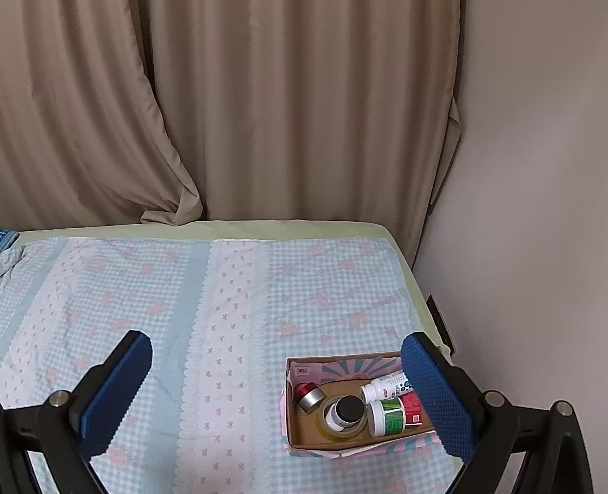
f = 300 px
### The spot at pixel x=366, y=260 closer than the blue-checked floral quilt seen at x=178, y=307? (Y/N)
N

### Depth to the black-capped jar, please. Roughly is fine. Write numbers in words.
forty-six centimetres

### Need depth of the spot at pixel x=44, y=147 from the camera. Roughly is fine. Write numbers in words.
seventy-one centimetres

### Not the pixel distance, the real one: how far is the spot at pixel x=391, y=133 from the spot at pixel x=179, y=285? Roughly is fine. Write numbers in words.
seventy-eight centimetres

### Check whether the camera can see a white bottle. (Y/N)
Y

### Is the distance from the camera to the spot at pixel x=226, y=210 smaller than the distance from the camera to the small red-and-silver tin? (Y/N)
N

